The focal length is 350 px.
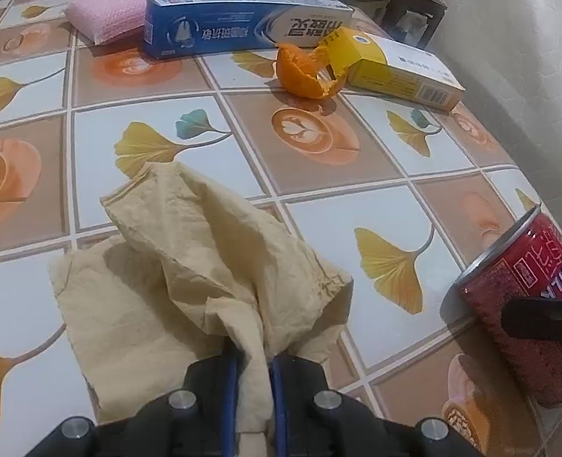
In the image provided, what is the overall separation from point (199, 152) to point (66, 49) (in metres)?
0.172

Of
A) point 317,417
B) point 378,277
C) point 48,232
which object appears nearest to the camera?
point 317,417

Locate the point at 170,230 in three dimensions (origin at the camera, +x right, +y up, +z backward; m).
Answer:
(-0.035, 0.000, -0.107)

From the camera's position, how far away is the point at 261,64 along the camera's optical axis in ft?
0.855

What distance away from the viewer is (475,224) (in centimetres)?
21.9

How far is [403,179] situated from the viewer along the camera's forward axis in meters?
0.220

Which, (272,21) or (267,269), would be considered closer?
(267,269)

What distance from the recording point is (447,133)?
11.11 inches

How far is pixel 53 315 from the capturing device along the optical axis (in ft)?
0.364

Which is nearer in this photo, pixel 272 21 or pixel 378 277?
pixel 378 277

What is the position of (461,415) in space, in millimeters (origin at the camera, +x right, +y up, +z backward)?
(90, -88, -134)

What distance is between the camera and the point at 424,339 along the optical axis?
153 mm

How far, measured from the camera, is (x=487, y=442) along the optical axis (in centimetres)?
12.7

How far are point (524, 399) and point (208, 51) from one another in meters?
0.329

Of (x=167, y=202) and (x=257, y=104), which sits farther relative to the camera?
(x=257, y=104)

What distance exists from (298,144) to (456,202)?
0.119m

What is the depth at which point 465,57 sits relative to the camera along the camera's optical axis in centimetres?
138.6

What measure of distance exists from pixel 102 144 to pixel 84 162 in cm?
1.6

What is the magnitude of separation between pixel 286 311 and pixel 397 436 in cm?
4.9

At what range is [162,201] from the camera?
0.109 metres

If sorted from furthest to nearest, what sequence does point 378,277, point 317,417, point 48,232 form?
1. point 378,277
2. point 48,232
3. point 317,417

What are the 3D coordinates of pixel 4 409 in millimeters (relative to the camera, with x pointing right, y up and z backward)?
(-99, -65, -82)

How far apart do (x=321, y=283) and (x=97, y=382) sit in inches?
3.44
